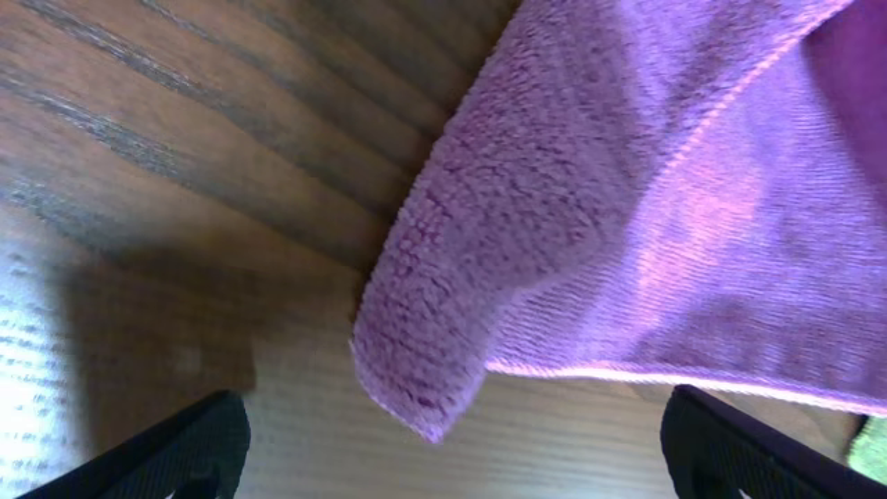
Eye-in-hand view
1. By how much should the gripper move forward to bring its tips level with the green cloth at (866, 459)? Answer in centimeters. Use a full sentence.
Along where the gripper points, the separation between its tips and the green cloth at (866, 459) is 12.1 centimeters.
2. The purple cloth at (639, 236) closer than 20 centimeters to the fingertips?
yes
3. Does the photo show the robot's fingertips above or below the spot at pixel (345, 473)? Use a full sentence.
The robot's fingertips appear above the spot at pixel (345, 473) in the photo.
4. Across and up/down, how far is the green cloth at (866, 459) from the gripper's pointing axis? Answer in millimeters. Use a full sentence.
The gripper should go 259 millimeters to the right and 165 millimeters down.
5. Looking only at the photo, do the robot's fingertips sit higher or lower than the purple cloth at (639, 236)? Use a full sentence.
In the photo, the robot's fingertips appear lower than the purple cloth at (639, 236).
